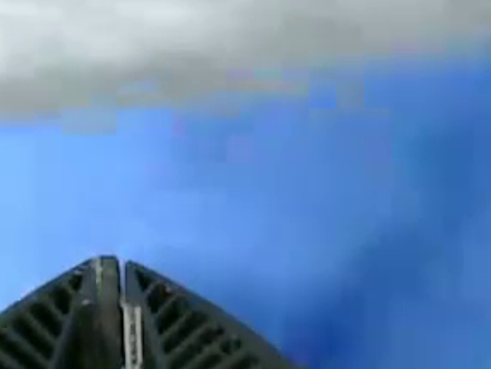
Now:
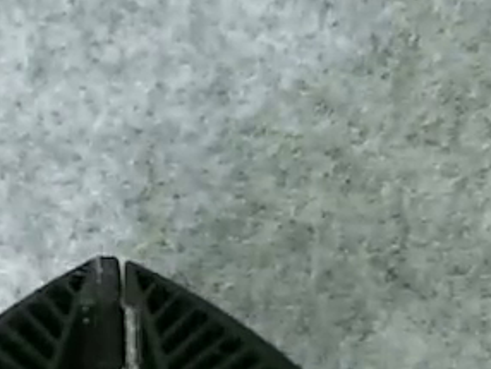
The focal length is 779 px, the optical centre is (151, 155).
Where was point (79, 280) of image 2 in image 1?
on the gripper
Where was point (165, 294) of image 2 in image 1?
on the gripper
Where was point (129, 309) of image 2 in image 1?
on the gripper
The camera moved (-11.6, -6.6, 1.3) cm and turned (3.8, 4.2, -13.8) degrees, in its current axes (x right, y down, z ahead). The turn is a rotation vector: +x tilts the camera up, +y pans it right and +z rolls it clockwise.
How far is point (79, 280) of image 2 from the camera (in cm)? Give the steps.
In image 1: it moves with the camera, so can't triangulate
Depth ≈ 12.1 cm
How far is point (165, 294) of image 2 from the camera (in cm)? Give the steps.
In image 1: it moves with the camera, so can't triangulate
Depth ≈ 11.7 cm
